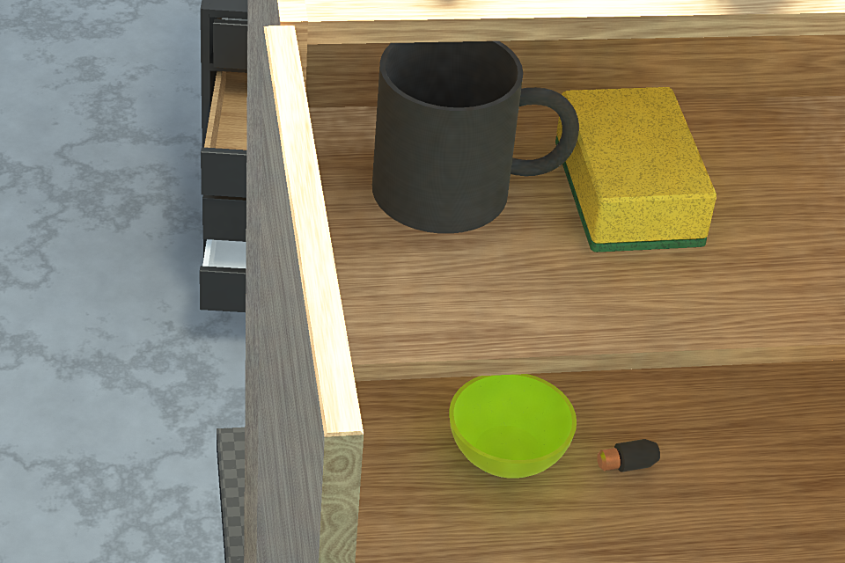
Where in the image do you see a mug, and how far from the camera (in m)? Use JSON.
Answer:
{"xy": [455, 146], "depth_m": 1.052}

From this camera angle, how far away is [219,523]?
2.69m

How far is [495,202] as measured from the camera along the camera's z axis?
3.602 ft

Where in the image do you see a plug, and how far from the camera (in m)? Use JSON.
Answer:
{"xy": [629, 456], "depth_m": 1.253}

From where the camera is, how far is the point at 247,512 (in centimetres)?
136.7

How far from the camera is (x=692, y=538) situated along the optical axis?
122.5 cm

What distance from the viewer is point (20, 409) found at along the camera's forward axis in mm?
2831

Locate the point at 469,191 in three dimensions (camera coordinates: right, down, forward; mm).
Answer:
(27, -52, 1077)

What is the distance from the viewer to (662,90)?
114.9 centimetres

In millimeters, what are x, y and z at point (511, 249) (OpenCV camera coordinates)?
(52, -19, 1089)

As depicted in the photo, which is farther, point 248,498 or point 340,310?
point 248,498

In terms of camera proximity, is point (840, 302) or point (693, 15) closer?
point (693, 15)

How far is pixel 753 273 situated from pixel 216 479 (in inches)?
69.37

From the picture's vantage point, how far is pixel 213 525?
2686 mm

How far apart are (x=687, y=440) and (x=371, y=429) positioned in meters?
0.22

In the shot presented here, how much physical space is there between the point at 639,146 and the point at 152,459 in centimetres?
178.4

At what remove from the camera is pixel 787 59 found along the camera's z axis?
47.28 inches

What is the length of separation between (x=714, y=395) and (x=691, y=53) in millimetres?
267
